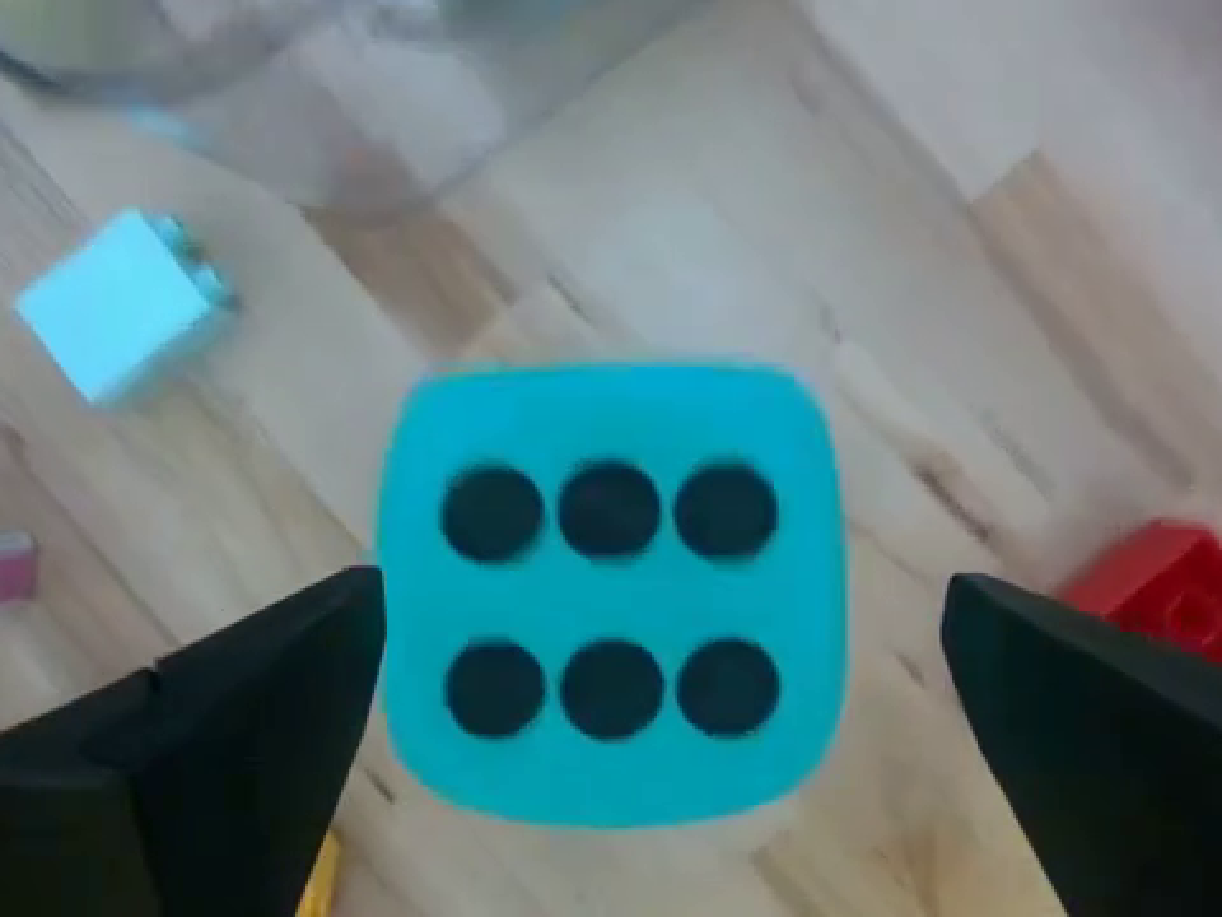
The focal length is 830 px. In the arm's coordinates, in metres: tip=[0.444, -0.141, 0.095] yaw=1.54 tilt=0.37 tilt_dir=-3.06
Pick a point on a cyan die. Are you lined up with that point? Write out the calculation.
Cyan die: pixel (612, 592)
Where the gripper would land: (663, 579)
Gap right in the image ≈ -0.008 m
Gap up in the image ≈ -0.001 m
Image right, in the arm's axes = (cos(yaw), sin(yaw)) = (cos(1.54), sin(1.54)) = (0.031, 1.000)
Image up, in the arm's axes = (-sin(yaw), cos(yaw)) = (-1.000, 0.031)
Move = gap right × image right + gap up × image up = -0.008 × (0.031, 1.000) + (-0.001) × (-1.000, 0.031) = (0.001, -0.008) m
Goal = tip + move = (0.444, -0.141) + (0.001, -0.008) = (0.445, -0.149) m
Distance to move = √(0.001² + (-0.008)²) = 0.008 m
Lined up (within 0.02 m)? 0.008 < 0.02, so yes
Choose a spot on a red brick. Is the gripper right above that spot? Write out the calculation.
Red brick: pixel (1169, 592)
Where the gripper would land: (663, 579)
Gap right in the image ≈ 0.120 m
Gap up in the image ≈ -0.009 m
Image right, in the arm's axes = (cos(yaw), sin(yaw)) = (cos(1.54), sin(1.54)) = (0.031, 1.000)
Image up, in the arm's axes = (-sin(yaw), cos(yaw)) = (-1.000, 0.031)
Move = gap right × image right + gap up × image up = 0.120 × (0.031, 1.000) + (-0.009) × (-1.000, 0.031) = (0.013, 0.120) m
Goal = tip + move = (0.444, -0.141) + (0.013, 0.120) = (0.457, -0.021) m
Distance to move = √(0.013² + 0.120²) = 0.121 m
Lined up (within 0.02 m)? 0.121 ≥ 0.02, so no
